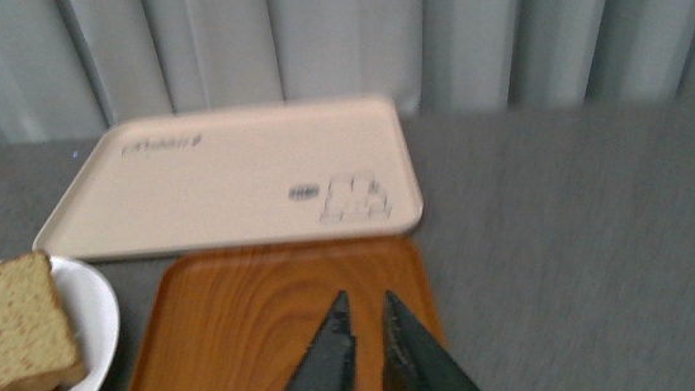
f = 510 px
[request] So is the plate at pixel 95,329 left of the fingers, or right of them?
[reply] left
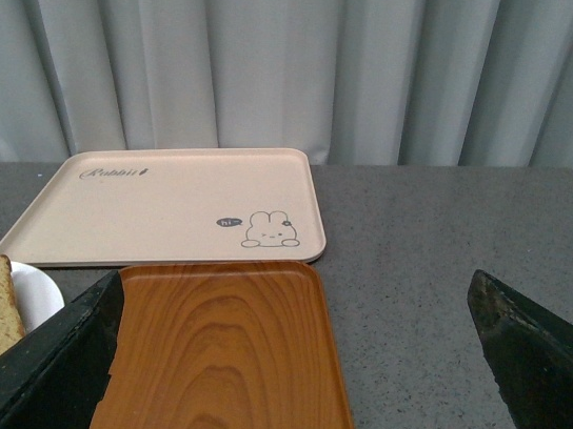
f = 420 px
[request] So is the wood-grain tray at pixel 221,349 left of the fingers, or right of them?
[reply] left
